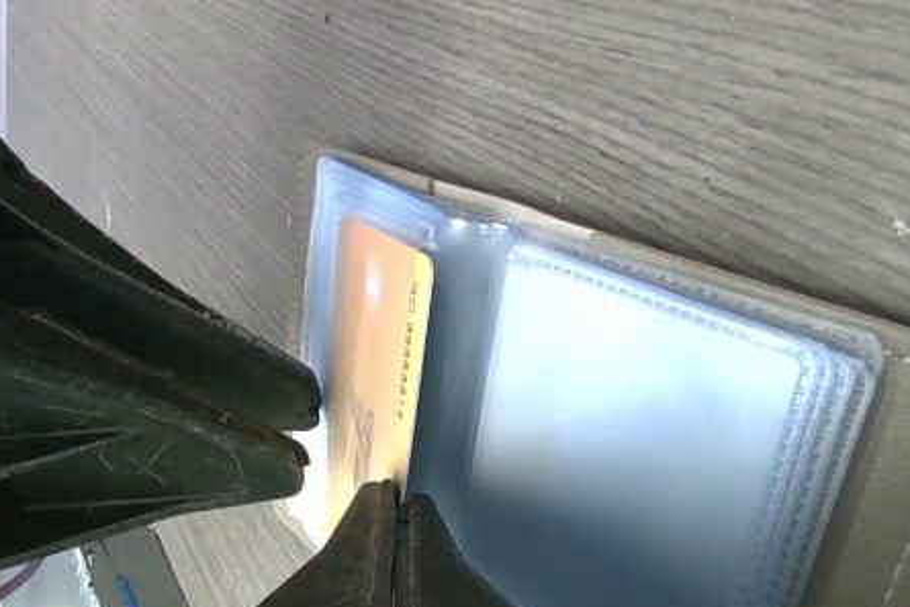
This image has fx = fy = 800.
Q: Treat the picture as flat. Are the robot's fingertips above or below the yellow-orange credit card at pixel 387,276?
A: below
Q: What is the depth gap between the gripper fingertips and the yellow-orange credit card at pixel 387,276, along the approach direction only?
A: 0.037m
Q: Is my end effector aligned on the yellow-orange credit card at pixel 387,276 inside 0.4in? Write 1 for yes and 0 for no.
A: 0
